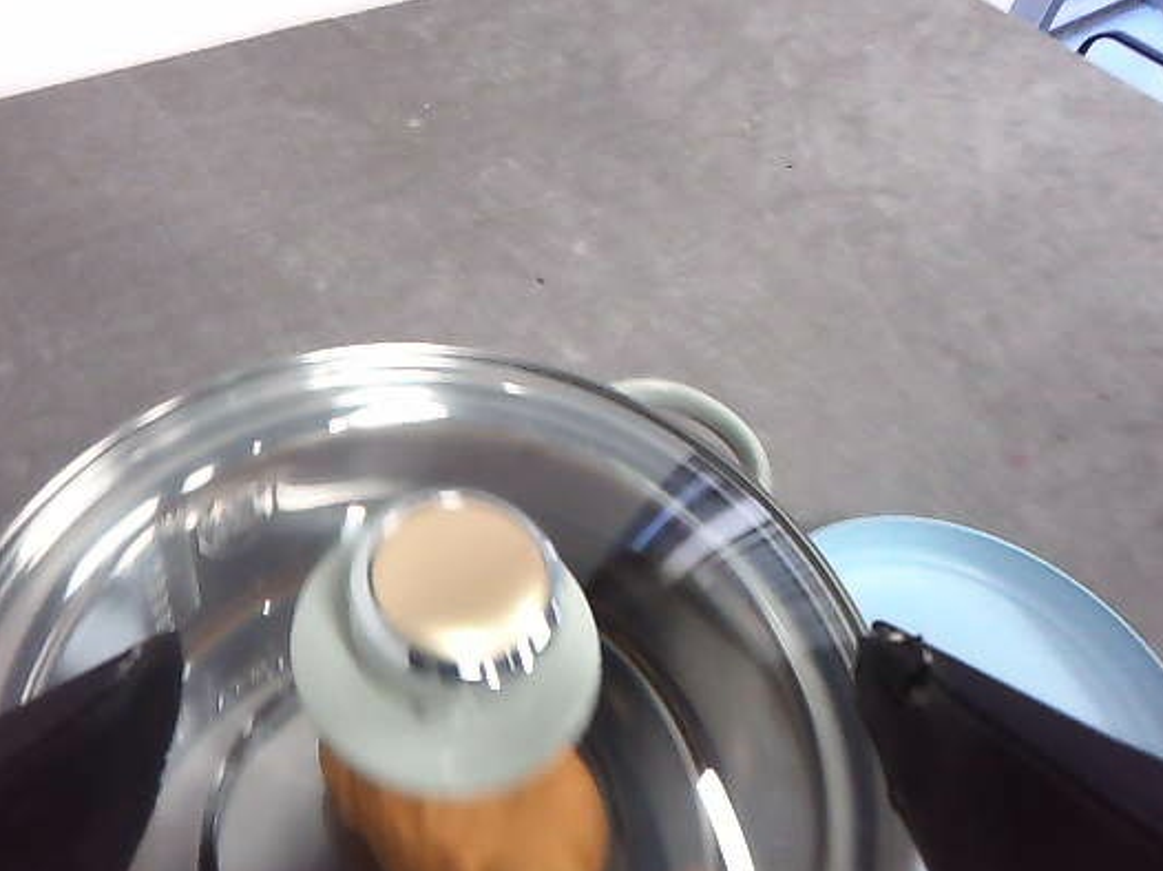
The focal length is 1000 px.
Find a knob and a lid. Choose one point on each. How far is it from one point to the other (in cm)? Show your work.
Knob: pixel (445, 642), depth: about 20.8 cm
Lid: pixel (401, 657), depth: about 21.0 cm
Gap in the image plane: about 1.0 cm
Depth gap = 21.0 - 20.8 = 0.2 cm
Total distance = sqrt(gap in the image plane^2 + depth gap^2) = sqrt(1.0^2 + 0.2^2) = 1.0 cm
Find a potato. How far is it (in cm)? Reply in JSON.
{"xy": [476, 856], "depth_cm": 27.2}
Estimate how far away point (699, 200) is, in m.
0.65
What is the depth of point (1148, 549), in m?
0.51
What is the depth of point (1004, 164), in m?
0.73
